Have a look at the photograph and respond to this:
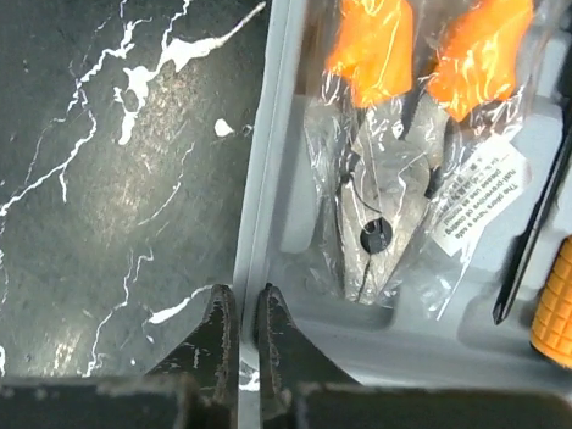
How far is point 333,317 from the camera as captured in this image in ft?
0.513

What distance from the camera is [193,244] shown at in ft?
0.552

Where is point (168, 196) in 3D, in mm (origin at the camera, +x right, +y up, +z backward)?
(-41, 6, -164)

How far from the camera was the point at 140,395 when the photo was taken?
0.107ft

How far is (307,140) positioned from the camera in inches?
5.27

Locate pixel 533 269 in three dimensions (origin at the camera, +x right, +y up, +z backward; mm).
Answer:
(72, -16, -143)

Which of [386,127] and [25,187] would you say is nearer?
[386,127]

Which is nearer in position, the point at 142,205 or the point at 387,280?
the point at 387,280

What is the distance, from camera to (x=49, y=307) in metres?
0.183

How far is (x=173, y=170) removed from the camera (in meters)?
0.161

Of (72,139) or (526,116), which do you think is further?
(72,139)

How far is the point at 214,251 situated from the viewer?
16.8 centimetres

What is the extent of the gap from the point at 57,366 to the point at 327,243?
0.130 meters

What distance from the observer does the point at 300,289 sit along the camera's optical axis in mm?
153

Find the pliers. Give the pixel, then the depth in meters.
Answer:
(381,187), 0.131 meters

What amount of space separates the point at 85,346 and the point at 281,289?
91mm

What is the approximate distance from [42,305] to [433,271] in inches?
5.80

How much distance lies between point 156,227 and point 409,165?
8.9 centimetres
